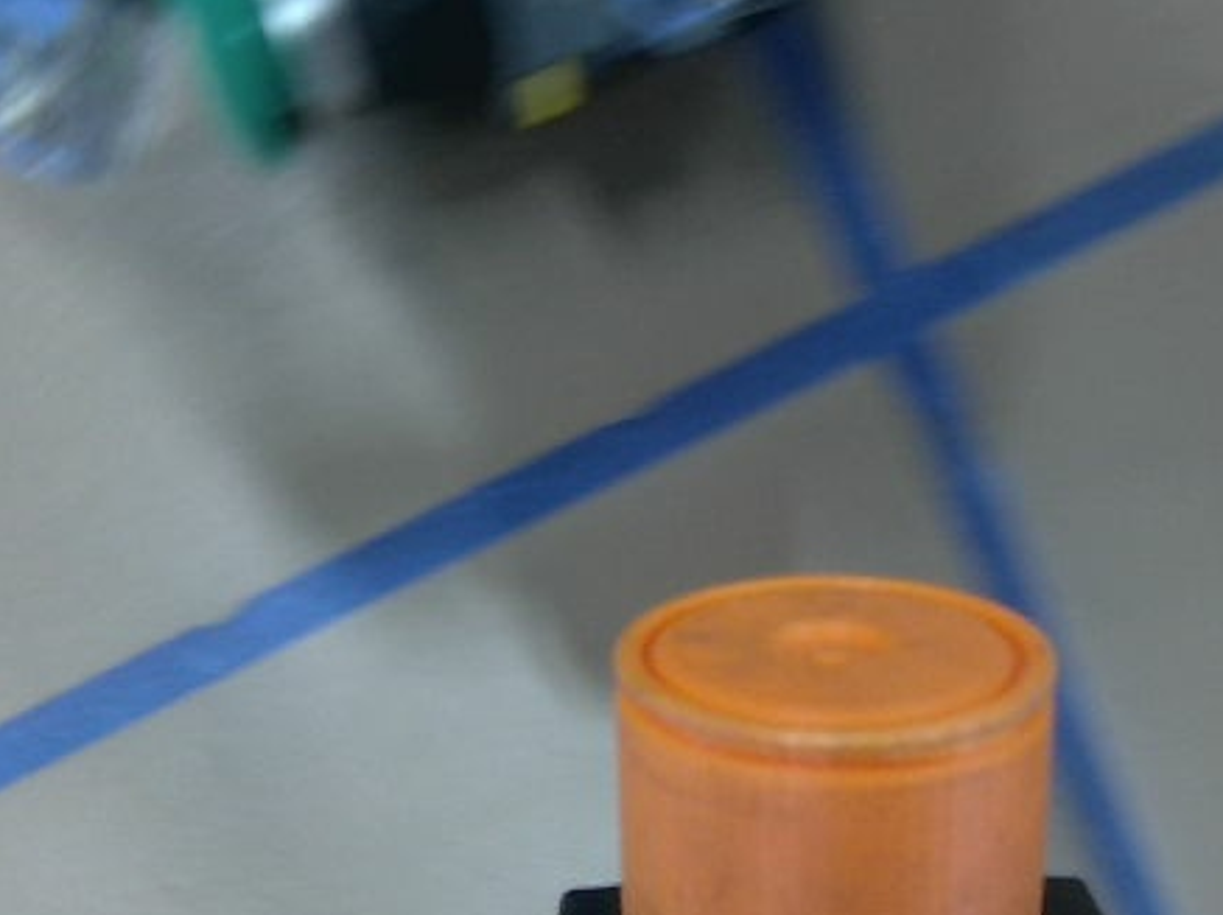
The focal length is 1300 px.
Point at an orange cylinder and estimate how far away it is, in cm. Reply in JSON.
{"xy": [832, 737], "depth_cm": 12.6}
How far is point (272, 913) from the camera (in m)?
0.227
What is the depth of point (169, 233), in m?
0.197
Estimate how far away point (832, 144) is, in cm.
20.6
